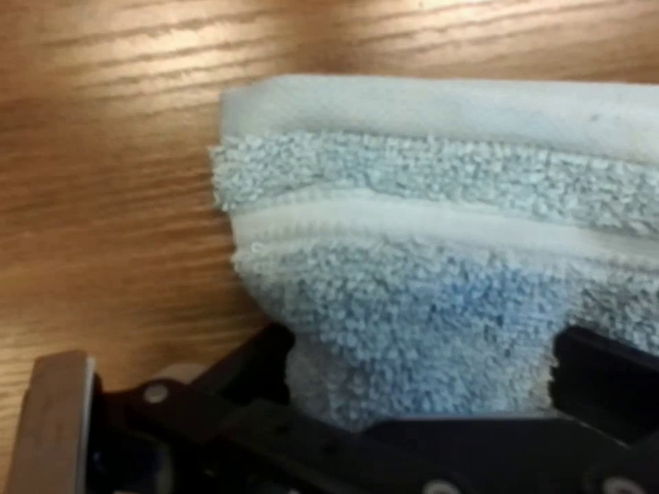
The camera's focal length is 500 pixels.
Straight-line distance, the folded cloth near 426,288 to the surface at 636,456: 2.3 in.
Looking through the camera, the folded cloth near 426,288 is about 4.9 in away.
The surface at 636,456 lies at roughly 2.9 in from the camera.
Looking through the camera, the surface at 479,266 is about 4.9 in away.
